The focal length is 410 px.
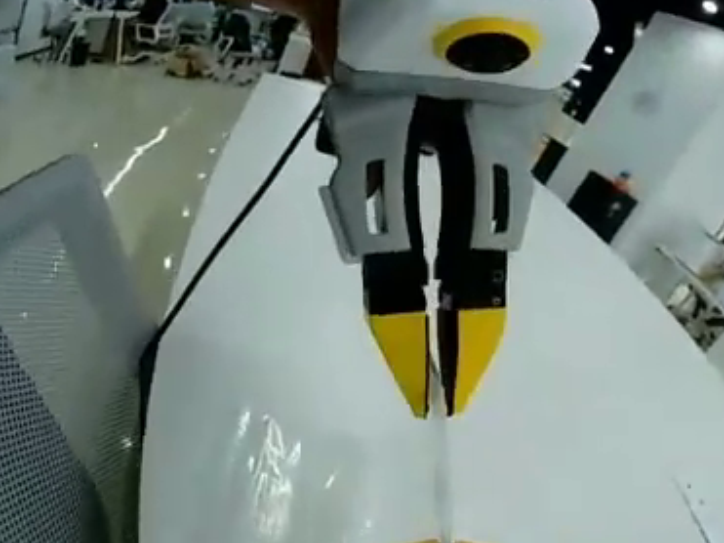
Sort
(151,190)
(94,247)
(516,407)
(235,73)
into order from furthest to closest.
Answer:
(235,73), (151,190), (516,407), (94,247)

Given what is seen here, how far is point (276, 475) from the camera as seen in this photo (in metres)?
0.25

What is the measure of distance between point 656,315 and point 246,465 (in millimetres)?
1057

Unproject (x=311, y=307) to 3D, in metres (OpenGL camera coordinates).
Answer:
(-0.051, -0.035, -0.409)

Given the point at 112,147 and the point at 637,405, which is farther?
the point at 112,147

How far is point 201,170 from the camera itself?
2.62 metres

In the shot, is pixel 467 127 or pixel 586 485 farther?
pixel 586 485

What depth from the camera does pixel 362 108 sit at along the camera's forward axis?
146 mm

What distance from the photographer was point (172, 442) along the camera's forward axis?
0.793 feet

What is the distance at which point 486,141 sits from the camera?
15.4 centimetres

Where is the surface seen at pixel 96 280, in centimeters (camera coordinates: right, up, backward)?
(-19.9, 0.3, -26.3)

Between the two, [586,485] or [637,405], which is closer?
[586,485]

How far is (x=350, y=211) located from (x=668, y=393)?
70.5 cm

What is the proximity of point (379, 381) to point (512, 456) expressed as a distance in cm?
14.0

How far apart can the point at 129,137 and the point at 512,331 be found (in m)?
3.20

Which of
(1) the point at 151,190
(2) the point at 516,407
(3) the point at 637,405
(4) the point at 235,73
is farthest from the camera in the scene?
(4) the point at 235,73

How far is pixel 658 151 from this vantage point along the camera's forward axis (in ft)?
7.20

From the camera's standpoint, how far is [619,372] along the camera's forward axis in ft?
1.77

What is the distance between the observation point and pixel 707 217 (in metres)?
2.22

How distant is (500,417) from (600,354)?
0.31 meters

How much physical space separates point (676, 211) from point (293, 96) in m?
2.51

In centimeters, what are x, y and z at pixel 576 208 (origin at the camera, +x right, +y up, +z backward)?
(142.7, 48.0, -253.6)

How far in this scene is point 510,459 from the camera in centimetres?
32.6
